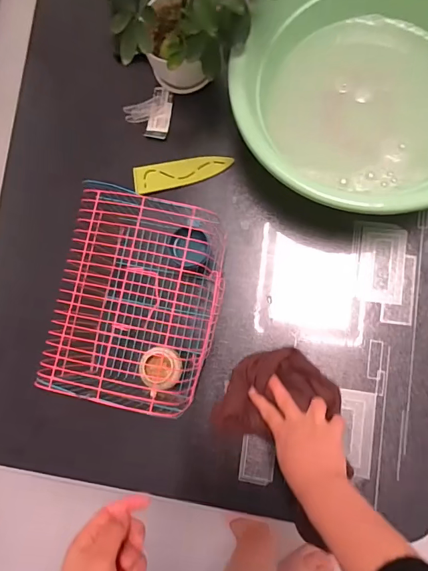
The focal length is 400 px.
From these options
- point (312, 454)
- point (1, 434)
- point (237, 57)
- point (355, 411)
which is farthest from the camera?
point (1, 434)

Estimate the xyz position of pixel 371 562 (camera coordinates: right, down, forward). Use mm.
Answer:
(129, 227, 331)

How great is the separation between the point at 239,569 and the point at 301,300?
55.8cm

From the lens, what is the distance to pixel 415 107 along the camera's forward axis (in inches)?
21.73

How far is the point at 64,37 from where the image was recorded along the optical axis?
67.2 cm

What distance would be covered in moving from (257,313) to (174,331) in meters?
0.145

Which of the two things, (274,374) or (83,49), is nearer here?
(274,374)

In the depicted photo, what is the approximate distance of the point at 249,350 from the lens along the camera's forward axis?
1.894 feet

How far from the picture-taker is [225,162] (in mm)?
604

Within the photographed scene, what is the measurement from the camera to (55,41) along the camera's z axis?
66.7cm

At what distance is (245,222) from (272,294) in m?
0.113

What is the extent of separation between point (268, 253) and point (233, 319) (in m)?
0.109

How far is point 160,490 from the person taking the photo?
77.2 centimetres

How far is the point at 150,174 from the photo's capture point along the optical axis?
0.620 m

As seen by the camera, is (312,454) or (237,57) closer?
(312,454)

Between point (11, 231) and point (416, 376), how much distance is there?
2.127 feet

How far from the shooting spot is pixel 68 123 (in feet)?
2.303

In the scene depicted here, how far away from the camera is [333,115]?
1.917 feet

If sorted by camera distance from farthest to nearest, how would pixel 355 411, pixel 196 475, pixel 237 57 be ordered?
pixel 196 475, pixel 355 411, pixel 237 57

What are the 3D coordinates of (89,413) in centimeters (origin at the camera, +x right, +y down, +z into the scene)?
(-22.7, 23.5, 74.0)

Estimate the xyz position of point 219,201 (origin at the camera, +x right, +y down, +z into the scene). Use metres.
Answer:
(0.009, -0.126, 0.604)

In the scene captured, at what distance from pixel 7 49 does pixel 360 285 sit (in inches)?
51.03
